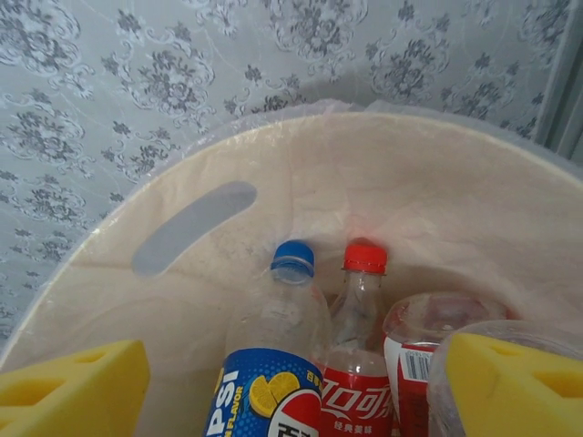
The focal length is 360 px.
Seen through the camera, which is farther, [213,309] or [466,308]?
[213,309]

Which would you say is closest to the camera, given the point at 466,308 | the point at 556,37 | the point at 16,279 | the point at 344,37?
the point at 466,308

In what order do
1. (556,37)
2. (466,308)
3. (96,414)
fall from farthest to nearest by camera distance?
(556,37) → (466,308) → (96,414)

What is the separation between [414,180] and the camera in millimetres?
183

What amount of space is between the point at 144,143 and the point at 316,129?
0.605ft

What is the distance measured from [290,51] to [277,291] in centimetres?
17.0

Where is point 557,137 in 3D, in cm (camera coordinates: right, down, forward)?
(25.4, -7.9, 33.8)

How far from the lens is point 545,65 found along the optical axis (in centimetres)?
29.6

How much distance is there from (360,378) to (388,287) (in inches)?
3.12

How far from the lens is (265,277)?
9.32 inches

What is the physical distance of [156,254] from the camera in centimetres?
21.3

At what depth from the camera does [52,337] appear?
173mm

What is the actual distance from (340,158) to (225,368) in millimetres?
127

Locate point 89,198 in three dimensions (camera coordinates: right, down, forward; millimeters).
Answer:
(-196, -20, 341)

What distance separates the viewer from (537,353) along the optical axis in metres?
0.08

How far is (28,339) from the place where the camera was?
166 mm

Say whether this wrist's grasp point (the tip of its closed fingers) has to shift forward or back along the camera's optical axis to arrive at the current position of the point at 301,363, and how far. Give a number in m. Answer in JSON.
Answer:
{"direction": "forward", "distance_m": 0.088}

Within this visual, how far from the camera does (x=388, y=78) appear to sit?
285mm

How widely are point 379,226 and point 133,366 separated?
176 mm

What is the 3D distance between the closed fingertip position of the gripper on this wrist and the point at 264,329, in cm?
10.4

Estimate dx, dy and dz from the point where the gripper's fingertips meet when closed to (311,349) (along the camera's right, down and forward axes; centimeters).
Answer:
(0.9, 3.6, 10.0)

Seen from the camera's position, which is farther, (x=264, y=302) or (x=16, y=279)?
(x=16, y=279)

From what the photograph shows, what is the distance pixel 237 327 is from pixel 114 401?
127mm

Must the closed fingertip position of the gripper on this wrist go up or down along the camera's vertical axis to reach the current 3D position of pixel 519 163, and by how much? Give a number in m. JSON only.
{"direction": "up", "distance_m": 0.056}

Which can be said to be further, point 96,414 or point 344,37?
point 344,37

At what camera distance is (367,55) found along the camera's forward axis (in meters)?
0.27

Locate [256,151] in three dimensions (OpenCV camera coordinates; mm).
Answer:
(-20, -37, 194)
